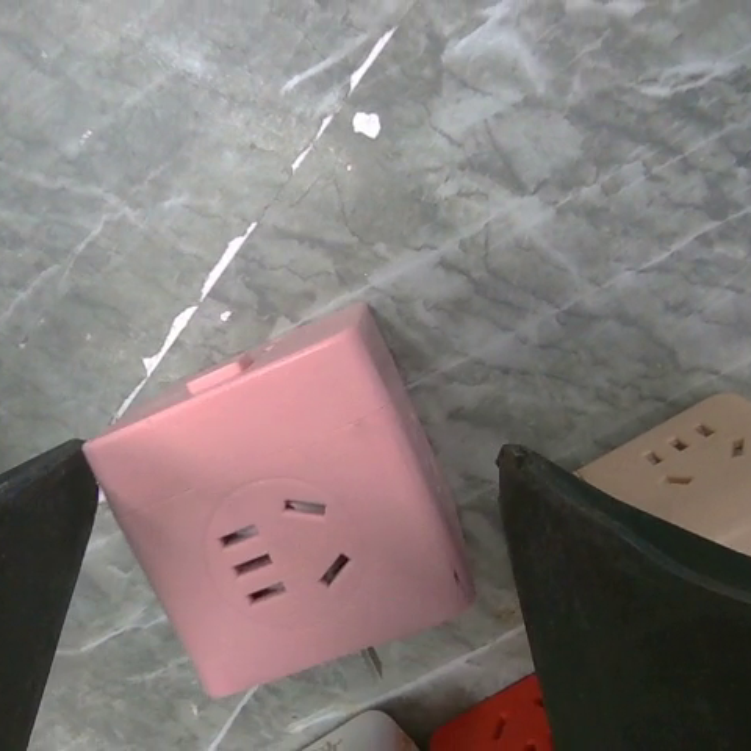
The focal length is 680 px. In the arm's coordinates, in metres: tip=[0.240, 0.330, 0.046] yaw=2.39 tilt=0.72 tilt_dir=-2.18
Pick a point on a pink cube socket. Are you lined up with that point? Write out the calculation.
Pink cube socket: at (268, 476)
Where the gripper would land, going straight down: (294, 457)
Gap right in the image ~ -0.001 m
Gap up in the image ~ 0.004 m
Image right, in the arm's axes = (cos(yaw), sin(yaw)) = (cos(2.39), sin(2.39)) = (-0.731, 0.683)
Image up, in the arm's axes = (-sin(yaw), cos(yaw)) = (-0.683, -0.731)
Move = gap right * image right + gap up * image up = -0.001 * (-0.731, 0.683) + 0.004 * (-0.683, -0.731) = (-0.002, -0.004) m
Goal = tip + move = (0.240, 0.330) + (-0.002, -0.004) = (0.238, 0.326) m
Length of the move = sqrt((-0.002)**2 + (-0.004)**2) = 0.004 m
Lined up (within 0.02 m)? 0.004 < 0.02, so yes
